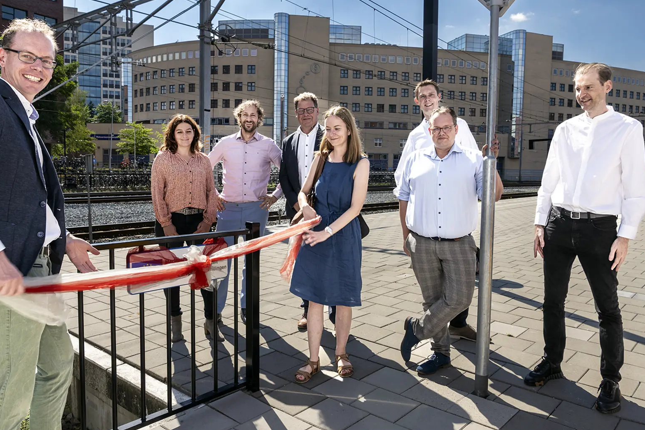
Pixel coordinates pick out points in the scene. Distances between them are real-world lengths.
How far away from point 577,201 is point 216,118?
7697 centimetres

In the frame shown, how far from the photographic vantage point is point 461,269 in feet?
12.4

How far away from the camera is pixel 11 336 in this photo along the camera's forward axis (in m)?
2.15

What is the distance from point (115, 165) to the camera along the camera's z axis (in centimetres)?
7844

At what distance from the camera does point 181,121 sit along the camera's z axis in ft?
16.0

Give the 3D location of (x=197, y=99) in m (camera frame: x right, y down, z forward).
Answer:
(-18.06, -16.69, 76.86)

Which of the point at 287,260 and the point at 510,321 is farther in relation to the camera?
the point at 510,321

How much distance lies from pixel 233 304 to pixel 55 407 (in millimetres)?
3295

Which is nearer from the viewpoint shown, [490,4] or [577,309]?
[490,4]

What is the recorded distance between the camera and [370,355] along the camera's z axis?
4.29 metres

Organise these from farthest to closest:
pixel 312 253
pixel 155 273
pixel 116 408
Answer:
pixel 312 253 > pixel 116 408 > pixel 155 273

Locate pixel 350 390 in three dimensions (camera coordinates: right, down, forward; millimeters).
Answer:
(186, 1187, 3624)

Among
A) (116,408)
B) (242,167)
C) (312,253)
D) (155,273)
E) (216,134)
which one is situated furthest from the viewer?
(216,134)

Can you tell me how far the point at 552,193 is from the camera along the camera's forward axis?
12.0ft

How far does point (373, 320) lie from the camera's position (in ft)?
17.1

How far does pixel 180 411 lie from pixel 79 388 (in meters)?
1.52

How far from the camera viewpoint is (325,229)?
378 centimetres

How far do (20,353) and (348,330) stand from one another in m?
2.36

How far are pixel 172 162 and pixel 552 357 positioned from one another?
3.47 m

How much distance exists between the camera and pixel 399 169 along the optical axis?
466cm

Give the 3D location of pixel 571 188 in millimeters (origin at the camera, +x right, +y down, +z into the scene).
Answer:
(1600, -169, 3468)

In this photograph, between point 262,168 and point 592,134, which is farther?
point 262,168

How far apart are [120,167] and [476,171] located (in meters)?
56.2
